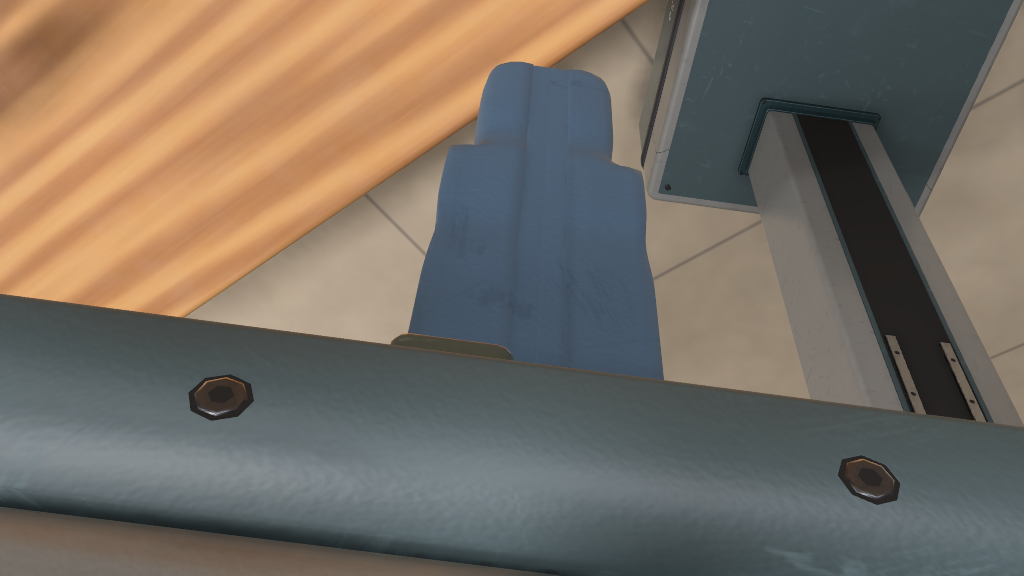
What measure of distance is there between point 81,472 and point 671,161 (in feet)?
4.746

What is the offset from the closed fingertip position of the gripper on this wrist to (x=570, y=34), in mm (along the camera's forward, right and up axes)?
(619, 43, 181)

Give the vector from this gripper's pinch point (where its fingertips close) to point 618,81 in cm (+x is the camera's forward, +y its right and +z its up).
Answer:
(151.1, 18.3, 33.7)

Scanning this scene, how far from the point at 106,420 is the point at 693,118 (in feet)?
4.629

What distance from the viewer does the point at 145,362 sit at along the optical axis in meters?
0.074

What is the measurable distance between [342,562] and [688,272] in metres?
1.903

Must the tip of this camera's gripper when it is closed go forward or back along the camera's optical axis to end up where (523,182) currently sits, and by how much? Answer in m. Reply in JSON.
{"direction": "back", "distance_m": 0.035}

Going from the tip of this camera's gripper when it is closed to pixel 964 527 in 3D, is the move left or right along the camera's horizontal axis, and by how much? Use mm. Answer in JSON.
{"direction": "right", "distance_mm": 29}

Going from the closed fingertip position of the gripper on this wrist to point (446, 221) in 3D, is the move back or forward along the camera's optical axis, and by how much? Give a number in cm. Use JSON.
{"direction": "back", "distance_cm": 4.5}

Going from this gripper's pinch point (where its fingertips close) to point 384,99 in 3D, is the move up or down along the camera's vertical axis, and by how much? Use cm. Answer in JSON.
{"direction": "up", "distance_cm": 13.6}

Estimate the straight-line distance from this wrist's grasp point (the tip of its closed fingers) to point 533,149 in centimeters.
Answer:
3.0

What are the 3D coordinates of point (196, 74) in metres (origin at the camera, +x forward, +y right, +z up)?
(0.820, -0.274, 0.185)

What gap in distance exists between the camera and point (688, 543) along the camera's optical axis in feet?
0.219

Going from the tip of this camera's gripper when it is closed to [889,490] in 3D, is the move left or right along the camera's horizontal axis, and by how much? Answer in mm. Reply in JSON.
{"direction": "right", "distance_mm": 24}

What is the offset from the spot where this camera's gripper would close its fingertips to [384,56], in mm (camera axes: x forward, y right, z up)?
(640, -113, 167)

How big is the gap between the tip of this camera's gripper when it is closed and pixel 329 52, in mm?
681

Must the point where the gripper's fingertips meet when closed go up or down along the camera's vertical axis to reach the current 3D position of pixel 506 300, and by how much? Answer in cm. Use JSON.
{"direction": "down", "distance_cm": 3.0}

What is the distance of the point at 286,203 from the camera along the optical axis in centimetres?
90.0

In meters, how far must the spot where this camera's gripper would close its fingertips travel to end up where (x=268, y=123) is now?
0.731

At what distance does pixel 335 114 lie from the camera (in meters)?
0.838
